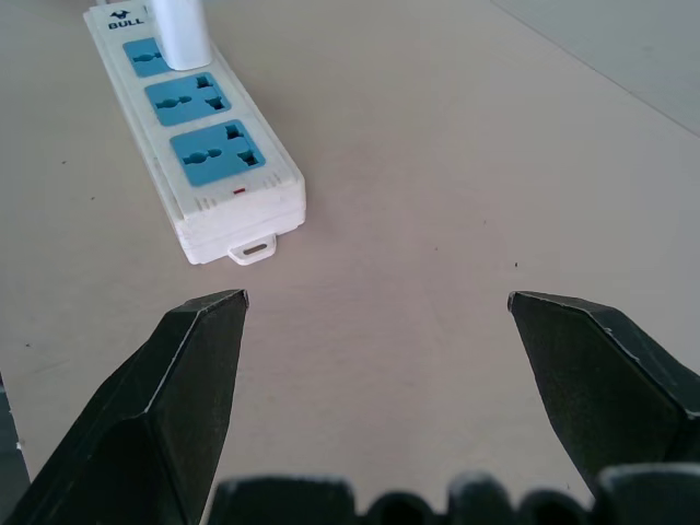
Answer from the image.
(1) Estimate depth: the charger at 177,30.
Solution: 20.5 cm
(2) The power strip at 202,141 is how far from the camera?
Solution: 19.2 cm
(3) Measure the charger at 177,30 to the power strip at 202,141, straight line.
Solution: 6.2 cm
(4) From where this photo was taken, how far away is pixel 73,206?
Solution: 21.4 cm
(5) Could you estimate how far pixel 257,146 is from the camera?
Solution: 19.5 cm
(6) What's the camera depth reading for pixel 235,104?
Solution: 21.0 cm
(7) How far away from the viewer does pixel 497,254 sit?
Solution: 21.8 cm
